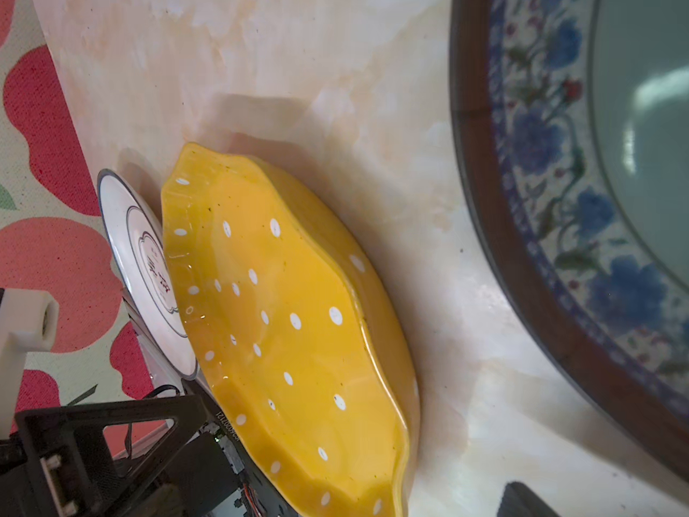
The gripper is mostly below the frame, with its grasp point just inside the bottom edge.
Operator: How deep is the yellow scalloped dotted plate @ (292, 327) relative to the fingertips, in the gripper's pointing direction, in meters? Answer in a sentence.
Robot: In the pointing direction, the distance still to close between the jaws and the yellow scalloped dotted plate @ (292, 327) is 0.090 meters.
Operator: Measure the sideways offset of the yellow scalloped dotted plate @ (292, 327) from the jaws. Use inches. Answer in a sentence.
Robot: The left-right offset of the yellow scalloped dotted plate @ (292, 327) with respect to the end effector is 0.8 inches to the left.
